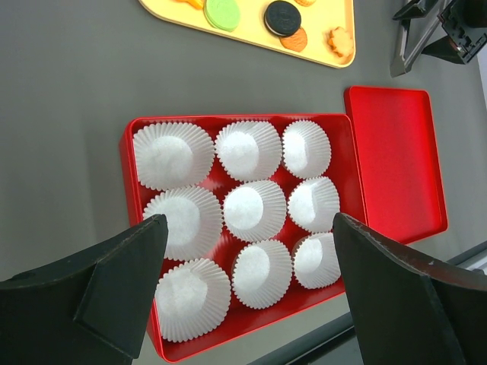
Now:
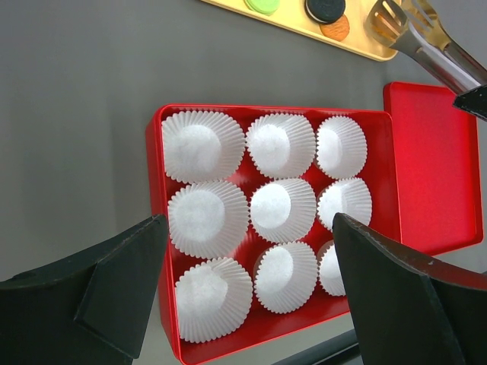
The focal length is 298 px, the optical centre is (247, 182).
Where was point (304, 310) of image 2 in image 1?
[282, 304]
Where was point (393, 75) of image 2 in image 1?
[351, 80]
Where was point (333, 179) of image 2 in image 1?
[301, 179]
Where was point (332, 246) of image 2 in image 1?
[304, 242]
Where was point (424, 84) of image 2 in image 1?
[380, 87]
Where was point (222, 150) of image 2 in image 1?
[193, 158]
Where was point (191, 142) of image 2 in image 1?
[163, 152]
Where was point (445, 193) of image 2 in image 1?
[409, 186]
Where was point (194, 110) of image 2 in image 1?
[164, 122]
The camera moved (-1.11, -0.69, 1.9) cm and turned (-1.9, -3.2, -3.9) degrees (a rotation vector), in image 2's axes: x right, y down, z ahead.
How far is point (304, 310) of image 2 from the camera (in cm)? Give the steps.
Match in image 1: (282, 304)
Lens distortion: small
Without the rotation = (282, 304) rotated by (1.9, 3.2, 3.9) degrees = (290, 296)
Shift in x = 290 − 304 = -14 px
Pixels from centre = 290 − 247 = 43 px
Depth = (focal length × move right − pixels from centre × move ahead) ÷ shift = (298 × (-1.11) − 43 × 1.9) ÷ (-14) = (-330.78 − 81.7) ÷ (-14) = -412.48 ÷ (-14) = 29.5 cm
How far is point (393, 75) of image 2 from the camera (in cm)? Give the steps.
Match in image 1: (351, 80)
Lens distortion: small
Without the rotation = (351, 80) rotated by (1.9, 3.2, 3.9) degrees = (379, 75)
Shift in x = 379 − 393 = -14 px
Pixels from centre = 379 − 247 = 132 px
Depth = (focal length × move right − pixels from centre × move ahead) ÷ shift = (298 × (-1.11) − 132 × 1.9) ÷ (-14) = (-330.78 − 250.8) ÷ (-14) = -581.58 ÷ (-14) = 41.5 cm
